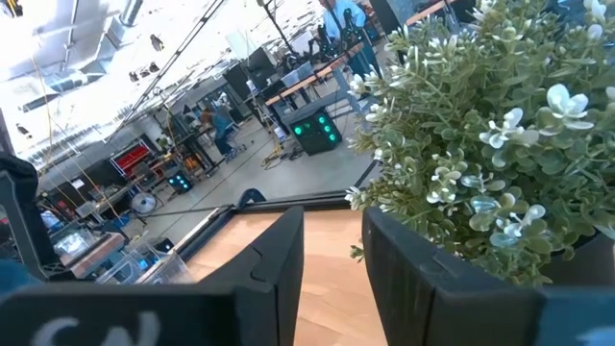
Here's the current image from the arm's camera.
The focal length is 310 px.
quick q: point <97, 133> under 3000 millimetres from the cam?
No
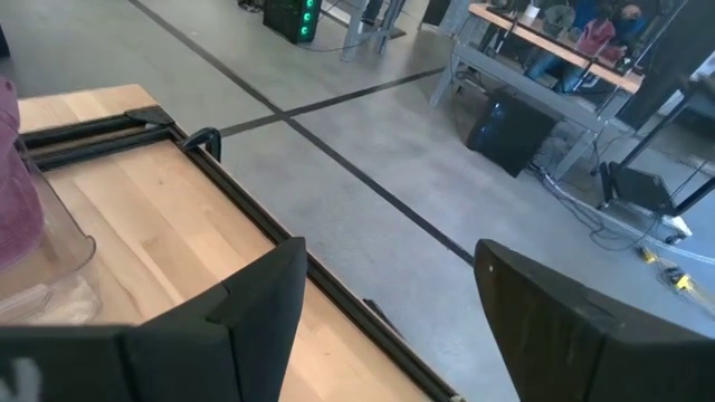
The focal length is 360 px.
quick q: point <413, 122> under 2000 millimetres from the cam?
No
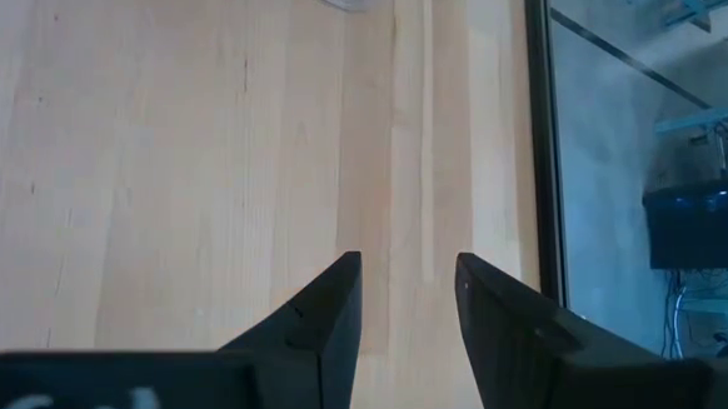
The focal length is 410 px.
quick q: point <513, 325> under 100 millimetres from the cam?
Yes
